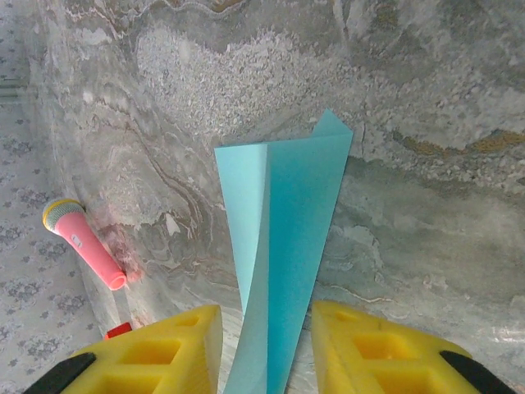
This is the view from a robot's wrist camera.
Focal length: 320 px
Please estimate how far the paper at (280, 185) lies ahead of the gripper tips along its pointing axis. -> 4.8 cm from the fingertips.
am I lined up on the paper at (280, 185) to within 4.3 cm
Yes or no? -> Yes
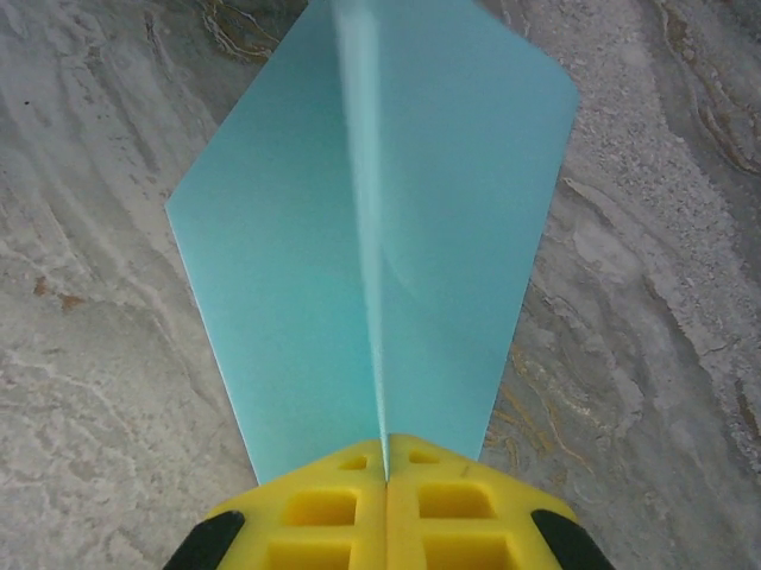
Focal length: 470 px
Please estimate how far the light blue paper plane at (471, 107) lies ahead of the gripper tips along its pointing axis. -> 9.1 cm from the fingertips.
am I lined up on the light blue paper plane at (471, 107) to within 3 cm
Yes or no? -> No
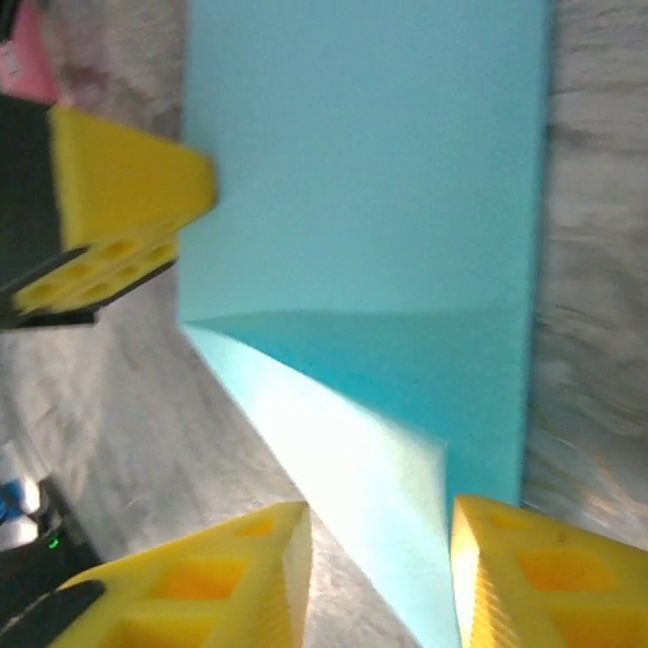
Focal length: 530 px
Please estimate how far the light blue paper plane at (357, 276) lies ahead of the gripper tips along its pointing axis. -> 6.2 cm from the fingertips.
am I lined up on the light blue paper plane at (357, 276) to within 4 cm
Yes or no? -> Yes
